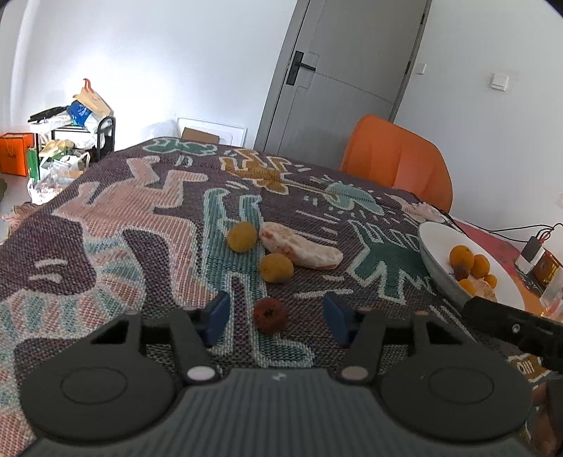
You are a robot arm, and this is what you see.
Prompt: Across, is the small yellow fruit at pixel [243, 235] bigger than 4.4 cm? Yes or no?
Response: No

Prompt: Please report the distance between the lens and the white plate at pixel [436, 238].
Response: Approx. 34 cm

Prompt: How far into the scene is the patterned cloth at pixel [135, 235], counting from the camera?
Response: Approx. 21 cm

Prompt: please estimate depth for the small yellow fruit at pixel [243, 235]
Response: Approx. 23 cm

